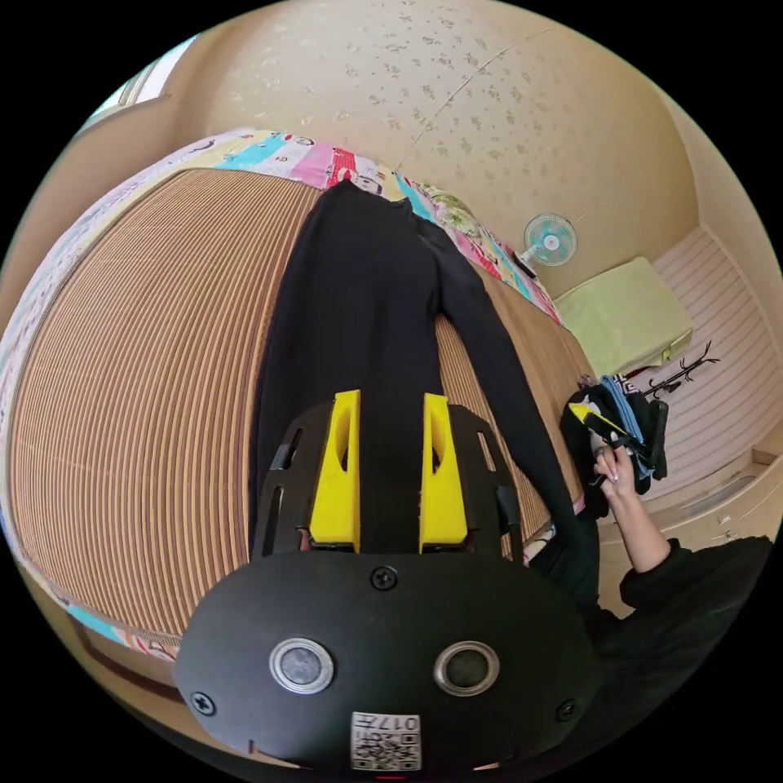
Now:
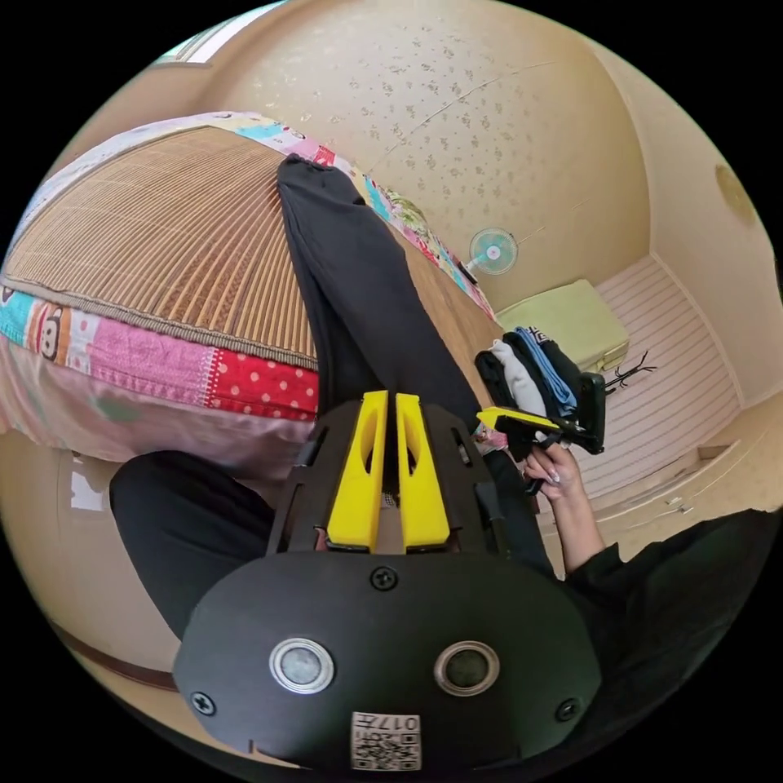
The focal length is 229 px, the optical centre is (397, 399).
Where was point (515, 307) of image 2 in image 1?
[574, 291]
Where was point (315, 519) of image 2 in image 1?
on the gripper
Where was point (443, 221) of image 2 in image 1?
[490, 210]
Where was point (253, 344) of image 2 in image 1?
hidden
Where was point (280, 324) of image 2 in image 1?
hidden
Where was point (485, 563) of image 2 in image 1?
on the gripper
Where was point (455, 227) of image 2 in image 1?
[504, 215]
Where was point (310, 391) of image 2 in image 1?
hidden
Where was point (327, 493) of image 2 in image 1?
on the gripper
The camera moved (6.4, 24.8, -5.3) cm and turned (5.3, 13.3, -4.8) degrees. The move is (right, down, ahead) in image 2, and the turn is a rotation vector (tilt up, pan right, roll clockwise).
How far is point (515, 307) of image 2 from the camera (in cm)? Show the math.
Match in image 1: (574, 291)
Lens distortion: too large to triangulate
Estimated depth ≈ 200.8 cm
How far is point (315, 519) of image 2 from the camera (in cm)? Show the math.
Match in image 1: it moves with the camera, so can't triangulate
Estimated depth ≈ 6.3 cm
